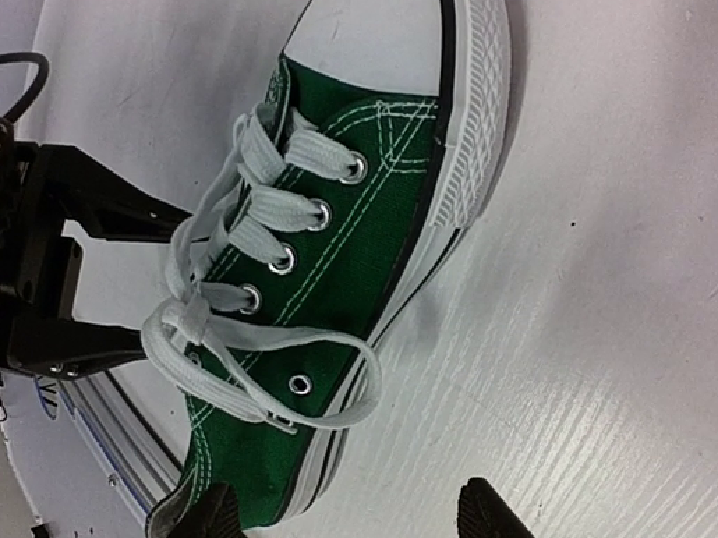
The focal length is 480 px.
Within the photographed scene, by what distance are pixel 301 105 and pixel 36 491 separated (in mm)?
771

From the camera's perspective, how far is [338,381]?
157 mm

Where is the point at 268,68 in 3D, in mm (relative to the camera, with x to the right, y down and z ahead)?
(-43, -95, 212)

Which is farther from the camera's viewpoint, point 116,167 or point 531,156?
point 116,167

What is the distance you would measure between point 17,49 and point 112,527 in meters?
0.58

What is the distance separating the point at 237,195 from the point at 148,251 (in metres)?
0.17

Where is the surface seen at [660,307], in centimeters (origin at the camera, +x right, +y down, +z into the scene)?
(8.9, 1.2, 12.4)

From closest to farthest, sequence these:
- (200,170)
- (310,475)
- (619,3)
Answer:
1. (619,3)
2. (310,475)
3. (200,170)

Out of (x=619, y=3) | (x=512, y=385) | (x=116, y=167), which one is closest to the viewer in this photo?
(x=619, y=3)

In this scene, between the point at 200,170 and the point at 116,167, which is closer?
the point at 200,170

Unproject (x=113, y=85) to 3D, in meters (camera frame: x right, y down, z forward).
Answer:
(-0.186, -0.139, 0.314)

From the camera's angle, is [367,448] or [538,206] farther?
[367,448]

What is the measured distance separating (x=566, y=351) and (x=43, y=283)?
22.3 cm

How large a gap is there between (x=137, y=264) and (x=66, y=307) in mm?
93

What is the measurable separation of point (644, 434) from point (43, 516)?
833 mm

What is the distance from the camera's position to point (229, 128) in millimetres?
231

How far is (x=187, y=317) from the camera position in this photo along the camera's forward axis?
5.27 inches

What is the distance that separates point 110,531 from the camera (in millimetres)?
380

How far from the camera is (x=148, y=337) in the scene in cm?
13.0

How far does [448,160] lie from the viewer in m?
0.13

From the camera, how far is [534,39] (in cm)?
13.8

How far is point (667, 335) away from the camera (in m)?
0.12

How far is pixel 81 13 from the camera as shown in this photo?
1.194ft
